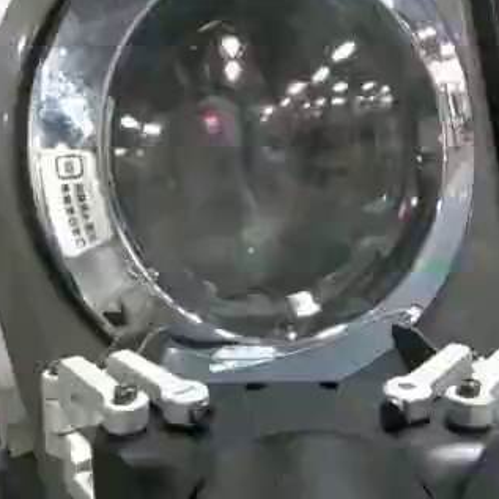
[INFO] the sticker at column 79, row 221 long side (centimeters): 10.3
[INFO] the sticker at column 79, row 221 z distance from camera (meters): 0.529
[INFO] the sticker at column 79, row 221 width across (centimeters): 4.9
